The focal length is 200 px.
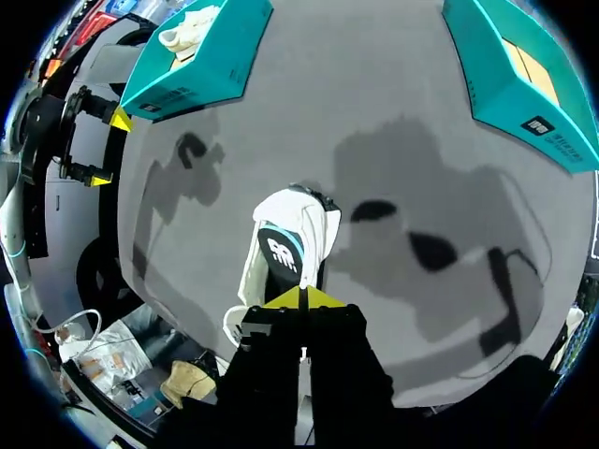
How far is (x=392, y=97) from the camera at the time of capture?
240 millimetres

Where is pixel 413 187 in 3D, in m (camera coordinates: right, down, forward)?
(0.152, -0.039, 0.245)

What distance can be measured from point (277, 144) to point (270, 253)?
0.174m

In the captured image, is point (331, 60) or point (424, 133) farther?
point (331, 60)

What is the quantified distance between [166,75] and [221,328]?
0.521 m

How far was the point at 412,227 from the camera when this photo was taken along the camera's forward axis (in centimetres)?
24.9

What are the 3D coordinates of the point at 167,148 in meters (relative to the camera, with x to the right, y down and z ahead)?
(-0.350, -0.173, 0.400)

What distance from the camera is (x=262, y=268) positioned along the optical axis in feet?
0.811

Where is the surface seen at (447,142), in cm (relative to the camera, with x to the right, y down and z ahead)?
(21.0, -10.7, 22.0)

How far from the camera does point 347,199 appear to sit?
0.904ft

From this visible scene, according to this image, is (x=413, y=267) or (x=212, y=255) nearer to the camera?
(x=413, y=267)

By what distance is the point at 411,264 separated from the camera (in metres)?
0.251

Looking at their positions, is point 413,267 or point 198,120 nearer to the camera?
point 413,267

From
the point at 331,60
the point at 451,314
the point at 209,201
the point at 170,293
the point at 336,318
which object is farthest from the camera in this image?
the point at 170,293

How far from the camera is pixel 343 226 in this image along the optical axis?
0.279 metres

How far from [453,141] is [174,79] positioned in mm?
456

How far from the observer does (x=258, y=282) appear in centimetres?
24.1

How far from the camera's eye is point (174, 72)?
0.659ft

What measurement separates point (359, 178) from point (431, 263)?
0.544 ft

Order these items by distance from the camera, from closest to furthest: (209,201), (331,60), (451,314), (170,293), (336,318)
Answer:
(336,318)
(451,314)
(331,60)
(209,201)
(170,293)

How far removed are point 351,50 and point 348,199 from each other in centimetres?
26.5

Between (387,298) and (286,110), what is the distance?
0.339 meters

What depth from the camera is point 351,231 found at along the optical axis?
277 mm
